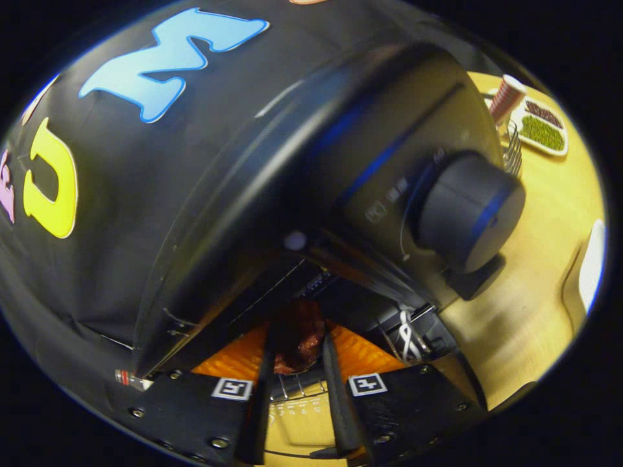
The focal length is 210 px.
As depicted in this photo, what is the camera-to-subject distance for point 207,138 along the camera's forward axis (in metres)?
0.284

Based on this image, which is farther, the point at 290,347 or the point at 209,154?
the point at 209,154

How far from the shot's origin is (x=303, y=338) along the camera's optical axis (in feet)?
0.369

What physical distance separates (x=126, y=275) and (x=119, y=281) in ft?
0.104

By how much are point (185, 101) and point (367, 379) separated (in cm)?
43.1

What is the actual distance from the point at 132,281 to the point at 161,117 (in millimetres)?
453

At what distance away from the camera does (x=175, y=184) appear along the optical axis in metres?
0.308

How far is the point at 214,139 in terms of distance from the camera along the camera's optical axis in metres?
0.289

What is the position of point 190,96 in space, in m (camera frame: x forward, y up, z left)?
(0.230, 0.267, 0.194)

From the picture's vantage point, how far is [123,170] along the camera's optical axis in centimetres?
24.9

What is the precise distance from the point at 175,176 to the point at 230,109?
0.546ft

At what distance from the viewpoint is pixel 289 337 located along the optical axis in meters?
0.116

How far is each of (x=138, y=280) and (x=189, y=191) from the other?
1.057 ft

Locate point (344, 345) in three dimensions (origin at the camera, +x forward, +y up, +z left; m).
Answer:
(0.100, -0.071, -0.020)

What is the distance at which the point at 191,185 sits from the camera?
0.319 meters

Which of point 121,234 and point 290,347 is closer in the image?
point 290,347

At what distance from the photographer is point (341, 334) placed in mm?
112

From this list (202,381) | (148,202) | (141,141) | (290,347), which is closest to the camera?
(202,381)

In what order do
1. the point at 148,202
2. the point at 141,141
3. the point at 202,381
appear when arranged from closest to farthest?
1. the point at 202,381
2. the point at 141,141
3. the point at 148,202

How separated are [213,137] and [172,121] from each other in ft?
0.289

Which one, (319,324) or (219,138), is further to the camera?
(219,138)

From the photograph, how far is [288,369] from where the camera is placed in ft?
0.360

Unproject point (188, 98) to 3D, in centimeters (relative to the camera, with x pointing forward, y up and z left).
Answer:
(23.1, 26.3, 19.8)
